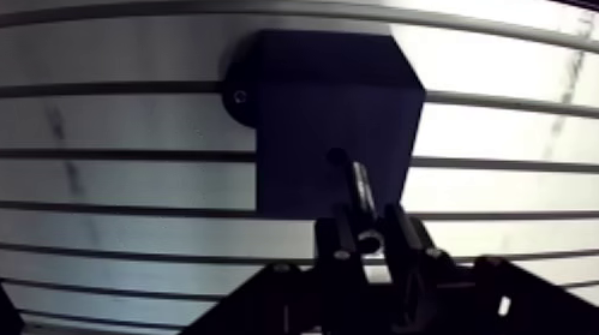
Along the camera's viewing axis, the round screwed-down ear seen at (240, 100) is 25.8 centimetres out.
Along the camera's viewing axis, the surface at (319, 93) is 19.6 centimetres out.
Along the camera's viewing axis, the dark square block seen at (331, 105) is 19.9 centimetres out.
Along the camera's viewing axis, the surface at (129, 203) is 31.7 centimetres out.
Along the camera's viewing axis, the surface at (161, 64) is 25.6 centimetres out.
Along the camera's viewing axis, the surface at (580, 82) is 27.0 centimetres out.
